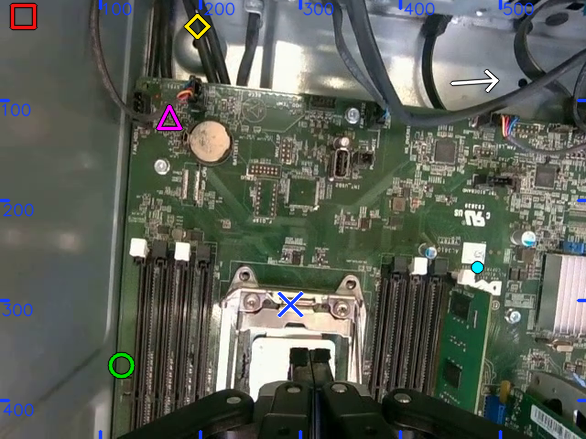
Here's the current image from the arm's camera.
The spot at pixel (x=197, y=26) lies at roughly 188 millimetres from the camera.
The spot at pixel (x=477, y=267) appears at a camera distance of 197 millimetres.
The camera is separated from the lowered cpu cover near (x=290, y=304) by 185 millimetres.
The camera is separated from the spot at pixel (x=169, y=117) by 183 millimetres.
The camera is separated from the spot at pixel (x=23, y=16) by 105 millimetres.
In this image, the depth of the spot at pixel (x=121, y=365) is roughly 186 millimetres.
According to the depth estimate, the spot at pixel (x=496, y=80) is 206 millimetres from the camera.
